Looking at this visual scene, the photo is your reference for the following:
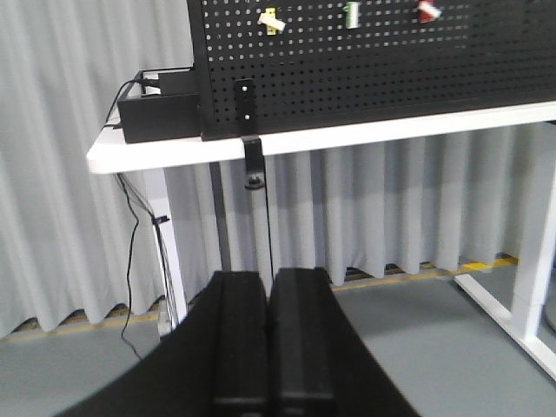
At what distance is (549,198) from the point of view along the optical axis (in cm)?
116.7

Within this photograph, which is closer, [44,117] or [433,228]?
[44,117]

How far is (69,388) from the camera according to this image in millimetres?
1313

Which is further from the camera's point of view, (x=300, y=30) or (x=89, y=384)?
(x=89, y=384)

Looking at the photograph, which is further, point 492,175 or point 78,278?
point 492,175

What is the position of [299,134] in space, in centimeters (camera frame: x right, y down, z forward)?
(5.5, -9.4, 71.8)

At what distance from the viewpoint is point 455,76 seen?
0.74 m

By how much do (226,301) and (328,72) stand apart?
651 millimetres

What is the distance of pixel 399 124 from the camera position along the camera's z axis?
73.2 cm

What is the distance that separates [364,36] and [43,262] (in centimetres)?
131.4

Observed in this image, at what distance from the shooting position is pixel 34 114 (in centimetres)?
128.5

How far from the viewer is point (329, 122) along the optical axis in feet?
2.40

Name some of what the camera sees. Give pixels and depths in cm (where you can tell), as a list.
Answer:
- red switch (426,11)
- yellow-white switch (270,18): 64.0 cm

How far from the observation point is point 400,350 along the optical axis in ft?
4.55

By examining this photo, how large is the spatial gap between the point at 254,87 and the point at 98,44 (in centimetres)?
81.3

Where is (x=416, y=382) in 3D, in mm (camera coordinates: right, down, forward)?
(441, 567, 1267)

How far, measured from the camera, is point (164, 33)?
50.59 inches

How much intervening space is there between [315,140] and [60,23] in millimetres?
928
